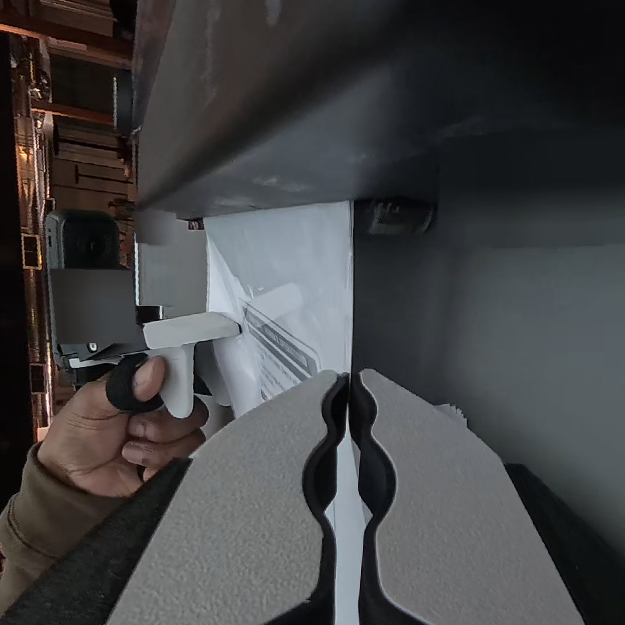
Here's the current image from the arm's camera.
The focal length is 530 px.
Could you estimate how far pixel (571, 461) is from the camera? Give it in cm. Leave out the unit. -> 9.4
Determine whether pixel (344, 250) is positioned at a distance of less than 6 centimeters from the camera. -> nope
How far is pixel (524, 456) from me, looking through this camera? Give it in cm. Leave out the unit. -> 10.6
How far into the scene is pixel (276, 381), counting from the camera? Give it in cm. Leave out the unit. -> 23.5
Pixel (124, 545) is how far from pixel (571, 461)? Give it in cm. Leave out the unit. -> 7.9
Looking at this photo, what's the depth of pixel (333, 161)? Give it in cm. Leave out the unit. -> 7.8
